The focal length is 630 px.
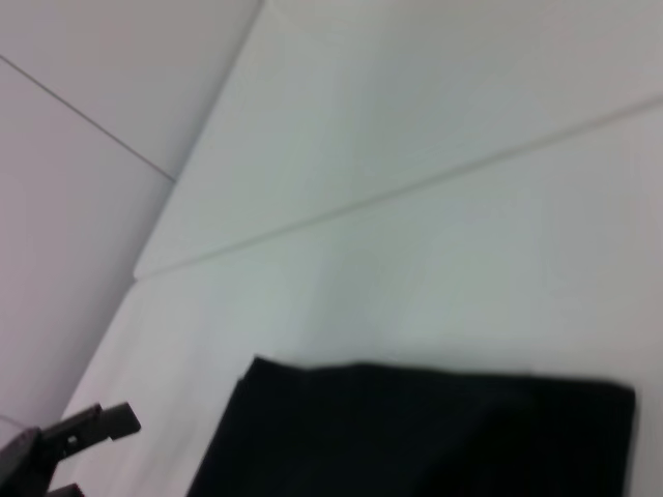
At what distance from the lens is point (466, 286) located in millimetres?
382

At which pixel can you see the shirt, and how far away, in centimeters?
(414, 436), 33.7 centimeters

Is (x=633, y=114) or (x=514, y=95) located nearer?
(x=633, y=114)

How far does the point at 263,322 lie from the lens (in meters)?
0.53

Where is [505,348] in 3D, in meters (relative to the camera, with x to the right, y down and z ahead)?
(0.090, 0.052, 0.336)

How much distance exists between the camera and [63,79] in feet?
2.85

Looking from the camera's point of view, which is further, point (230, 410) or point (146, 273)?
point (146, 273)

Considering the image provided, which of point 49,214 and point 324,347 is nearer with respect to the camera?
point 324,347

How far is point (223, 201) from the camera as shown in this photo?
0.76 meters

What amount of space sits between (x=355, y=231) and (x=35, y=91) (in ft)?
1.87

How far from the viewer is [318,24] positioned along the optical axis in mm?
844

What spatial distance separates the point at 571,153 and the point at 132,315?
0.58 meters

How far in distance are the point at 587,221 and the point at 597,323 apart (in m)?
0.06

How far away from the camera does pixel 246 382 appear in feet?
1.60

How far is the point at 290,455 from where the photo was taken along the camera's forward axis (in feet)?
1.33

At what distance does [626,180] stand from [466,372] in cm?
13.4

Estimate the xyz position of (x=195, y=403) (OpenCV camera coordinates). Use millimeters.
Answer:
(-123, 132, 545)

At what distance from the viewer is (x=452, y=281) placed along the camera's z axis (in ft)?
1.29
